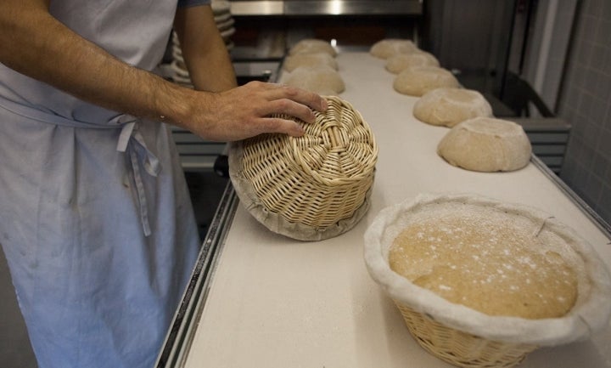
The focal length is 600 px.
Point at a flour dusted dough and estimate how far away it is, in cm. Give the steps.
Location: (489, 262)
Edge pixels: (395, 240), (575, 284)
Size in the image = √((575 − 395)² + (284 − 240)²) = 185 px
Real size ≈ 19.3 cm
Distance = focal length × real size / size in the image = 600 × 19.3 / 185 = 62.6 cm
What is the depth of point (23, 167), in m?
0.803
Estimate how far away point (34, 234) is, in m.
0.828
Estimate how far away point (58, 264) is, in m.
0.839
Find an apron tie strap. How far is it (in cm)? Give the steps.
Location: (137, 161)
Edge pixels: (128, 115), (150, 234)
Size in the image = √((150 − 128)² + (234 − 115)²) = 121 px
Real size ≈ 17.4 cm
Distance = focal length × real size / size in the image = 600 × 17.4 / 121 = 86.3 cm
